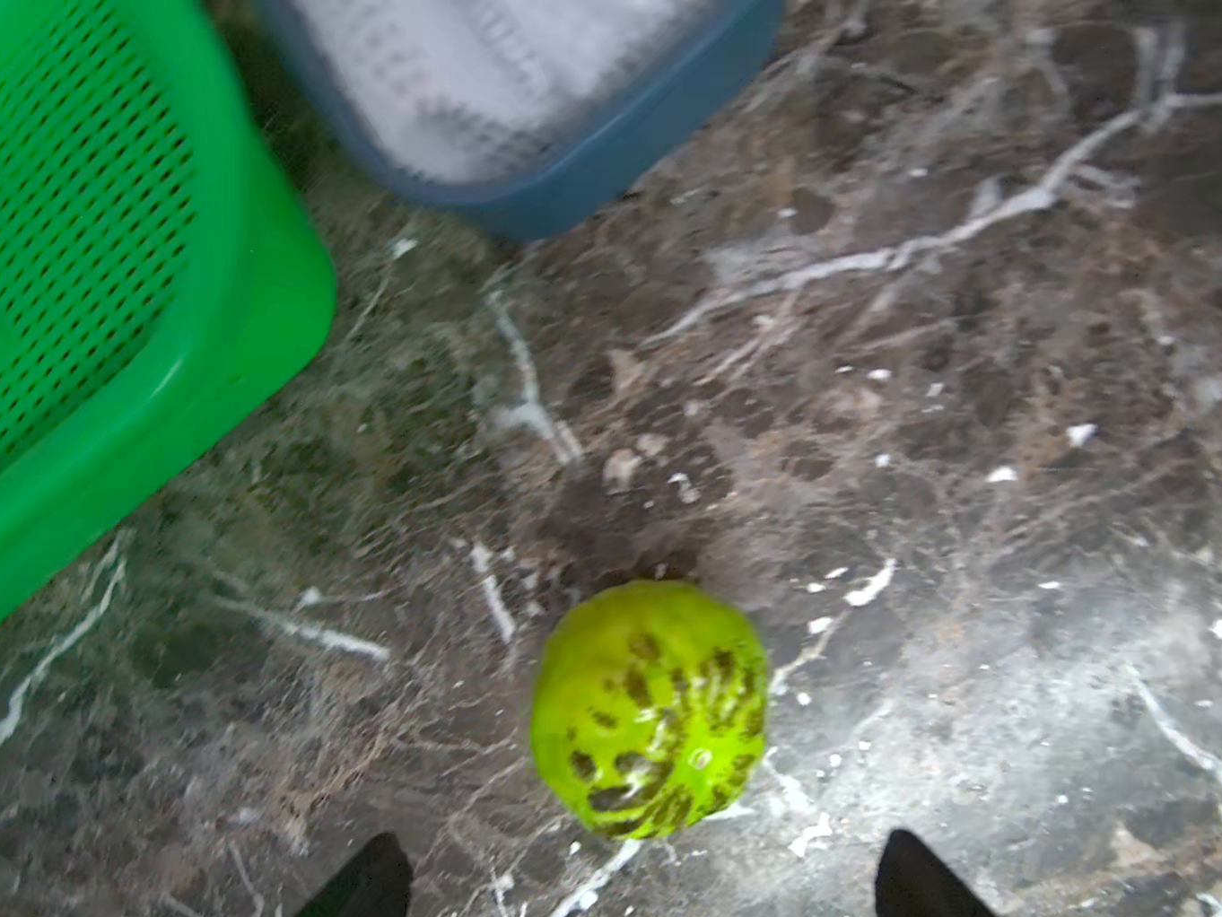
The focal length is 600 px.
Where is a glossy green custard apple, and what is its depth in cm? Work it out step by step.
Location: (649, 704)
Opposite edges: (534, 705), (764, 714)
Size in pixels = sqrt((764 - 534)^2 + (714 - 705)^2) = 230 px
True size: about 6.6 cm
Depth = focal length * true size / size in pixels = 600 * 6.6 / 230 = 17.2 cm
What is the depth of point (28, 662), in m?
0.281
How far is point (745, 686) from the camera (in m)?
0.172
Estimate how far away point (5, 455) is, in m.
0.269
